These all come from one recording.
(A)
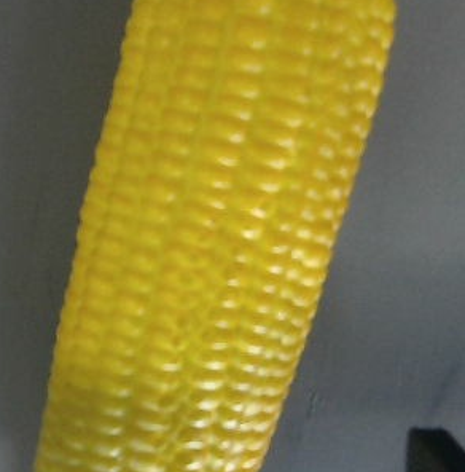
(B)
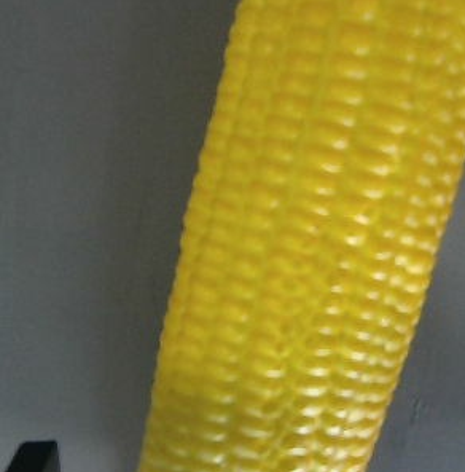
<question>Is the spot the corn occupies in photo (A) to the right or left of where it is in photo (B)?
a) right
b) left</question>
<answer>b</answer>
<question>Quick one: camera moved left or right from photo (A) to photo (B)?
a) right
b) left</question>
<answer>b</answer>
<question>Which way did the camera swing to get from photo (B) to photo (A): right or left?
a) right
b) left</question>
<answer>a</answer>
